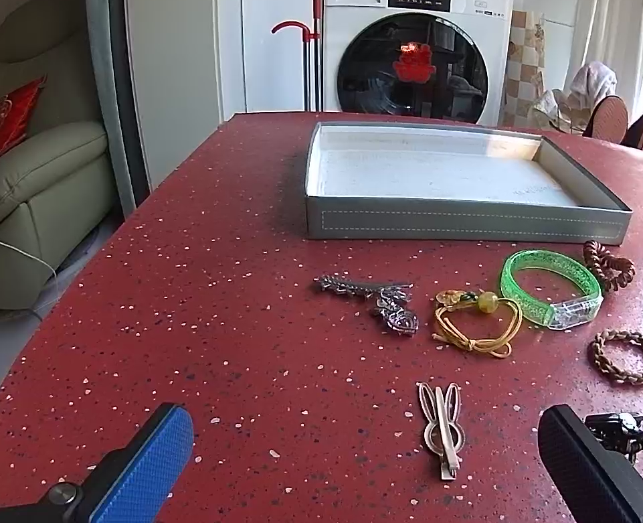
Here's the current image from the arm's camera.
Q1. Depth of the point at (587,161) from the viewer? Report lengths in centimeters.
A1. Roughly 50.5 centimeters

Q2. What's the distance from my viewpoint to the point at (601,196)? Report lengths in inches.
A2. Roughly 13.6 inches

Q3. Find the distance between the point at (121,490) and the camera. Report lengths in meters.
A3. Roughly 0.070 meters

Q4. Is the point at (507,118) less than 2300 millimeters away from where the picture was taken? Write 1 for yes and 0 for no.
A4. 1

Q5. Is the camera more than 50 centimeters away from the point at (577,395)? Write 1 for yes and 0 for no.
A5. 0

